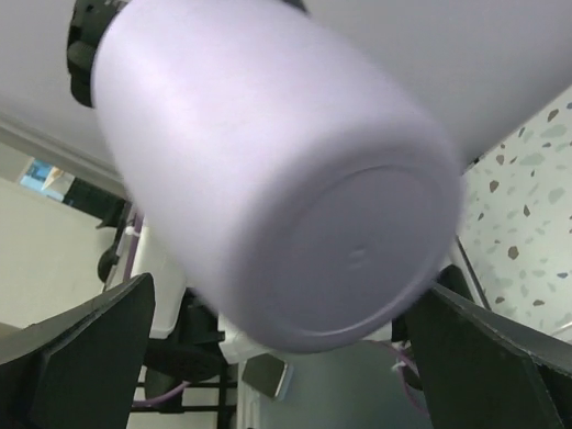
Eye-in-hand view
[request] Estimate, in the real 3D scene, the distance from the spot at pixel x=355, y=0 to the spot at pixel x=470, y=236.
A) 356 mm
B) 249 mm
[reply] A
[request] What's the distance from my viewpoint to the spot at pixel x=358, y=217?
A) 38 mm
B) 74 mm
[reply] B
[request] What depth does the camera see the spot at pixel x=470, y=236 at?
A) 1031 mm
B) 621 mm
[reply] B
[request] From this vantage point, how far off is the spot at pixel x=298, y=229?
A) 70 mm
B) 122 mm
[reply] A
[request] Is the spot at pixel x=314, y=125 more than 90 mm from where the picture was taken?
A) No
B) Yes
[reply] A
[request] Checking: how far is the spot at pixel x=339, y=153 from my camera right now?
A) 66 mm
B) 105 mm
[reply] A
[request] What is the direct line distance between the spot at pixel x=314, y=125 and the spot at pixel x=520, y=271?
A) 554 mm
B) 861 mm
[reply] A
